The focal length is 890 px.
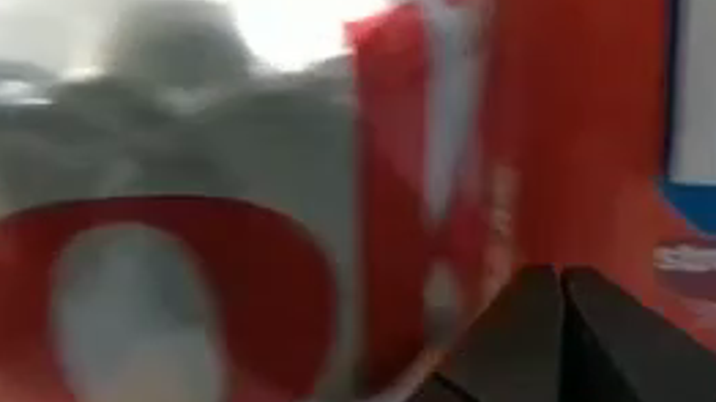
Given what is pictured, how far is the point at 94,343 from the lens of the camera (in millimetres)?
91

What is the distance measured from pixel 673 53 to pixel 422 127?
3.6 cm

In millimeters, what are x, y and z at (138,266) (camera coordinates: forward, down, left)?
(86, 6, 20)

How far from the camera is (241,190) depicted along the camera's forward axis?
0.272 feet

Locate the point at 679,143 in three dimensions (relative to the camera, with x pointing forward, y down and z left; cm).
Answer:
(10.8, -0.7, -4.1)

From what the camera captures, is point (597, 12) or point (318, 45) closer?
point (318, 45)

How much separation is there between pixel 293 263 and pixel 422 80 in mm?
22

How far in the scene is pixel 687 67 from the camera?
0.103 meters

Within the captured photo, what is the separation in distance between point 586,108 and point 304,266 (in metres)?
0.044

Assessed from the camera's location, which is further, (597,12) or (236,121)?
(597,12)

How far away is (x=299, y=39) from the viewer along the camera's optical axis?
0.260ft

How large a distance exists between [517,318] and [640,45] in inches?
1.53

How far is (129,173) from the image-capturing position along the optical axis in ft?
0.263

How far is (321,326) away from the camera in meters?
0.095

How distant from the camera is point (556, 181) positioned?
11.8 cm

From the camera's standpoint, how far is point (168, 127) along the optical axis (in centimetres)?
7.8

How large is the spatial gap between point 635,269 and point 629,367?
0.047 metres

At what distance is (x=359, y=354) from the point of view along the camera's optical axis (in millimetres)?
99

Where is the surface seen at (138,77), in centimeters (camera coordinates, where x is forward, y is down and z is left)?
(7.7, -1.0, 1.8)
